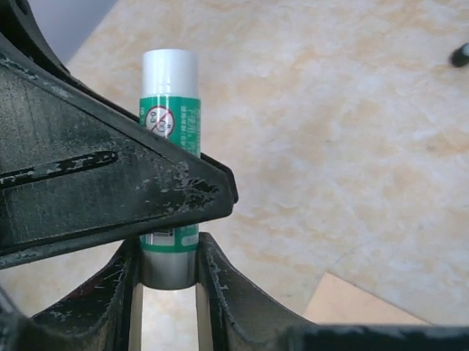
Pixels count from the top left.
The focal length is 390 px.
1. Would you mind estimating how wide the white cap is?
Roughly 0.016 meters
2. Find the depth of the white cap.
Roughly 0.116 meters
